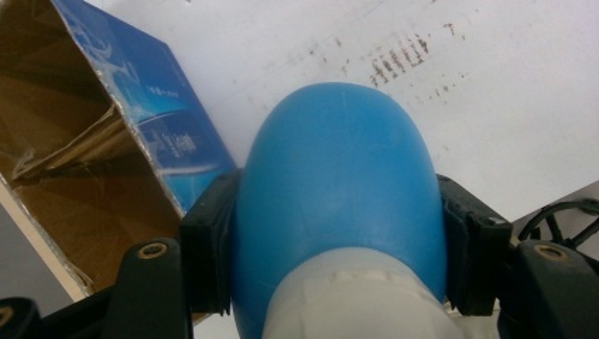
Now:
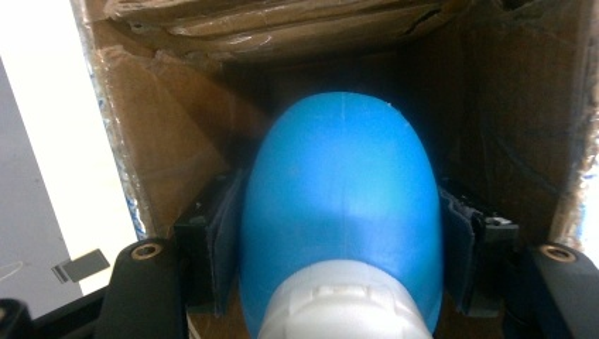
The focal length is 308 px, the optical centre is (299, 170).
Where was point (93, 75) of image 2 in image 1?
[13, 199]
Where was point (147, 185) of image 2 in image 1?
[45, 226]
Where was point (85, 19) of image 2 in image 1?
[5, 183]
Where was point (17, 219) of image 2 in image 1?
hidden
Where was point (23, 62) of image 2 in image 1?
hidden
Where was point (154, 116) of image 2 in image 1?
[44, 203]
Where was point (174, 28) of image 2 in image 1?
[47, 167]
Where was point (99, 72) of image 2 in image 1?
[15, 197]
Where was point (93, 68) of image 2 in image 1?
[12, 197]
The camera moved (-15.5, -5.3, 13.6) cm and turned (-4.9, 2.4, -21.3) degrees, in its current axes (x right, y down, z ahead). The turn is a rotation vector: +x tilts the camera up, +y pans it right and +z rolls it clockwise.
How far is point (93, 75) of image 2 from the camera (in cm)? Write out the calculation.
Same point in image 1: (13, 199)
Lens distortion: small
Without the rotation = (13, 199) rotated by (4.9, -2.4, 21.3) degrees = (0, 60)
Shift in x = 0 - 93 = -93 px
Pixels from centre = 0 - 299 = -299 px
Depth = (focal length × move right - pixels from centre × move ahead) / shift = (308 × (-15.5) - (-299) × 13.6) / (-93) = (-4774 - (-4066.4)) / (-93) = -707.6 / (-93) = 7.6 cm
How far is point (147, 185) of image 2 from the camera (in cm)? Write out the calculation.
Same point in image 1: (45, 226)
Lens distortion: small
Without the rotation = (45, 226) rotated by (4.9, -2.4, 21.3) degrees = (24, 100)
Shift in x = 24 - 147 = -123 px
Pixels from centre = 24 - 299 = -275 px
Depth = (focal length × move right - pixels from centre × move ahead) / shift = (308 × (-15.5) - (-275) × 13.6) / (-123) = (-4774 - (-3740)) / (-123) = -1034 / (-123) = 8.4 cm
